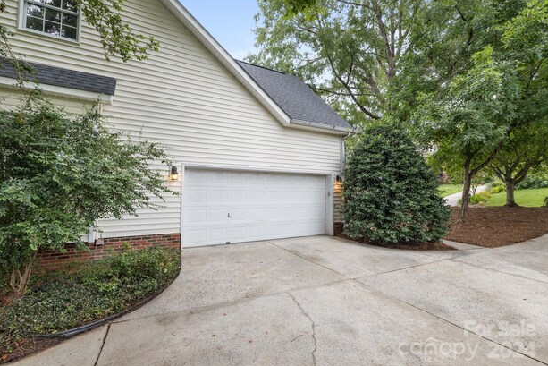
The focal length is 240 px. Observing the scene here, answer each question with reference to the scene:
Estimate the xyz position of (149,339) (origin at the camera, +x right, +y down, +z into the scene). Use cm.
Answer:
(-132, 166, 254)

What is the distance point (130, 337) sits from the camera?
2.57 metres

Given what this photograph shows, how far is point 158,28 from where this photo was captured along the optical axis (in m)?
5.74

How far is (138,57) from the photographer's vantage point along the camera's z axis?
4.03 m

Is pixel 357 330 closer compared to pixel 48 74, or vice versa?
pixel 357 330

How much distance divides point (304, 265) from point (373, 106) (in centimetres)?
1295

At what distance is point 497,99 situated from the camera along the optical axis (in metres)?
6.79

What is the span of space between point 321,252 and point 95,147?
502 centimetres

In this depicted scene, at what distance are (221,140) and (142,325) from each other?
4532 millimetres

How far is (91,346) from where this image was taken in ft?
7.99

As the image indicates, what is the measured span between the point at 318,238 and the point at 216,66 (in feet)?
19.0

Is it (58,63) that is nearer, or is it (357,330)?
(357,330)

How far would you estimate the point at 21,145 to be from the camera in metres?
3.03

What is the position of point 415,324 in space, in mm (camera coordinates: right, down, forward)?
(1646, 1645, 2848)

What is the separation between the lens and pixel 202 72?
6.23 meters

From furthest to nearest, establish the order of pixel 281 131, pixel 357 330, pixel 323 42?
pixel 323 42
pixel 281 131
pixel 357 330

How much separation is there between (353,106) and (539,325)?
14363 millimetres

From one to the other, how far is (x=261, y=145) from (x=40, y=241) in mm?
5118

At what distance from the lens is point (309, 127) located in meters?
7.49

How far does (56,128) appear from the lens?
3.41 metres

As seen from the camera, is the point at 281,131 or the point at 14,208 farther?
the point at 281,131

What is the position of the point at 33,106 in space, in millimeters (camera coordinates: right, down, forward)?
(-4047, -1281, 3985)

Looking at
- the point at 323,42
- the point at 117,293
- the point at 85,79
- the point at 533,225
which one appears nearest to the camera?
the point at 117,293
